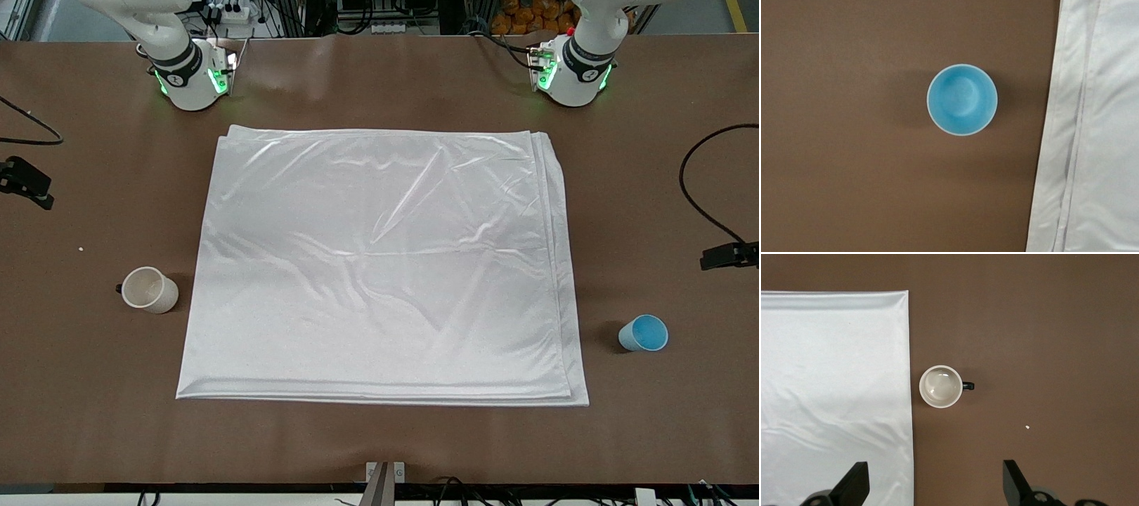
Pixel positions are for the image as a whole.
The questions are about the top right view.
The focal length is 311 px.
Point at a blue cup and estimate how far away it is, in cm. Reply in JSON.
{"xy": [961, 100], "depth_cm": 41.2}
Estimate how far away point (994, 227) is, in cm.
46.2
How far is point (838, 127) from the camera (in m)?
0.429
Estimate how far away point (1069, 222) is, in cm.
45.4
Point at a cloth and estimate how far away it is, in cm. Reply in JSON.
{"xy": [1130, 127], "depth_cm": 41.7}
